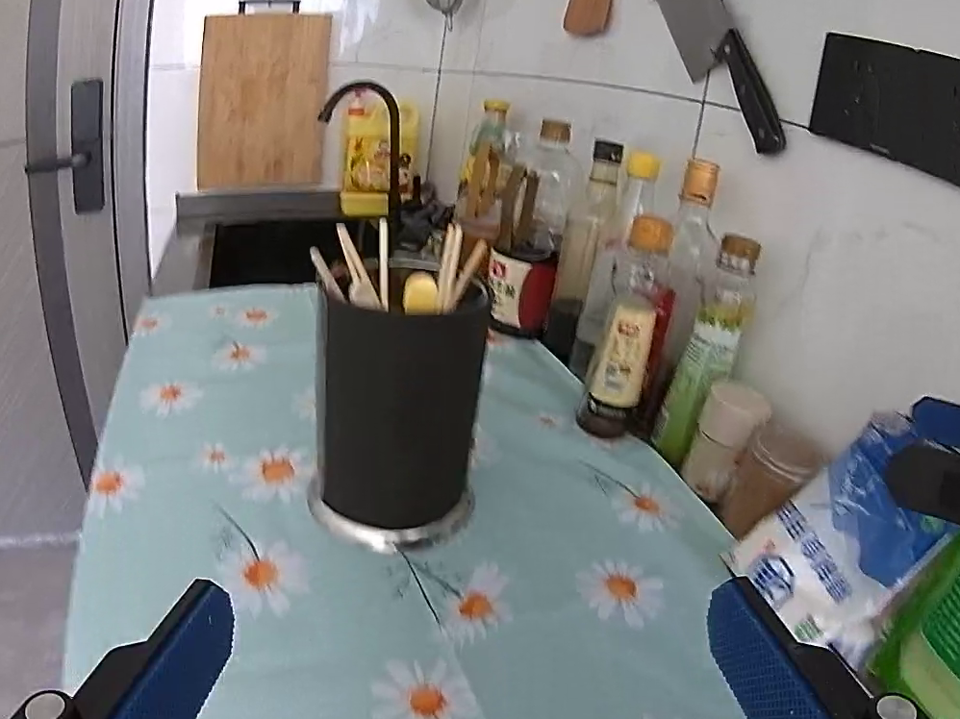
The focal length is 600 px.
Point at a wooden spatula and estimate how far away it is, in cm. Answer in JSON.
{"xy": [592, 0], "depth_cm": 59.0}
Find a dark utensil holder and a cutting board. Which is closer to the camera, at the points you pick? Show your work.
Dark utensil holder: pixel (399, 382), depth ≈ 32.9 cm
Cutting board: pixel (265, 65), depth ≈ 95.1 cm
Compare the depths: 32.9 < 95.1
Answer: dark utensil holder
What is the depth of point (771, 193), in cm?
43.5
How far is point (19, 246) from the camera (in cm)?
95.6
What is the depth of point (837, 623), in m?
0.322
